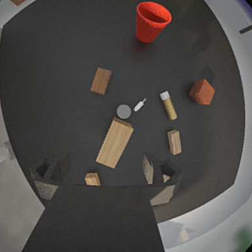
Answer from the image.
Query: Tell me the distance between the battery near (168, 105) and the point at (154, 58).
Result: Estimated: 13.1cm.
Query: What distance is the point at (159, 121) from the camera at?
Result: Maybe 29.3cm.
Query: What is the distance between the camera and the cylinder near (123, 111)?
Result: That's 20.3cm.
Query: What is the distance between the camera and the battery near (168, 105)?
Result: Approximately 26.7cm.
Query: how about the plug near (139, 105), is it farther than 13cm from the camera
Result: Yes.
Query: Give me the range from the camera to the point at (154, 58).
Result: Looks like 26.1cm.
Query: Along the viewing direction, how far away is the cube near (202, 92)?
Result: About 24.0cm.
